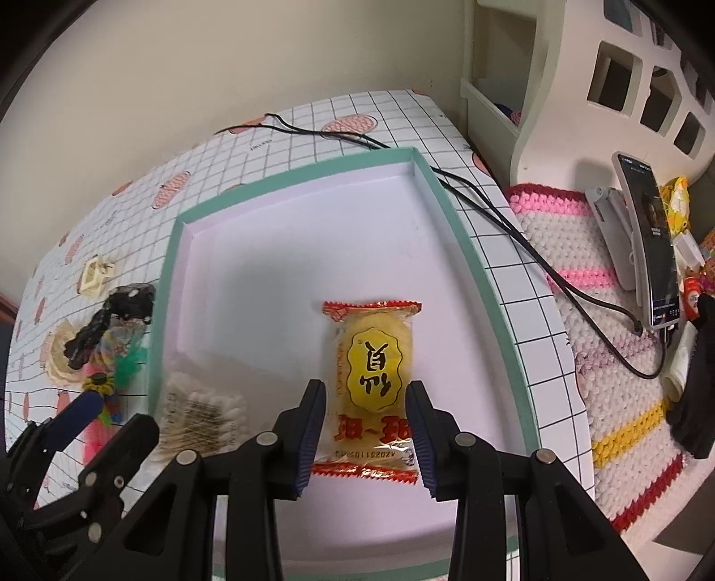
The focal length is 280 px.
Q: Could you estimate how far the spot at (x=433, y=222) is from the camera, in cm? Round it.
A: 20
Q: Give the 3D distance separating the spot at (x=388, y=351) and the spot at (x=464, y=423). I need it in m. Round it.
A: 0.06
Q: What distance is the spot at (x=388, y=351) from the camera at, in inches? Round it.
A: 5
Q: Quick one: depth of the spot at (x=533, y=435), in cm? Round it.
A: 10
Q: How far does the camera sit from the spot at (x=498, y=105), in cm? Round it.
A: 35
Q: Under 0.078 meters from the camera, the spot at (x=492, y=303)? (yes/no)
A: No.
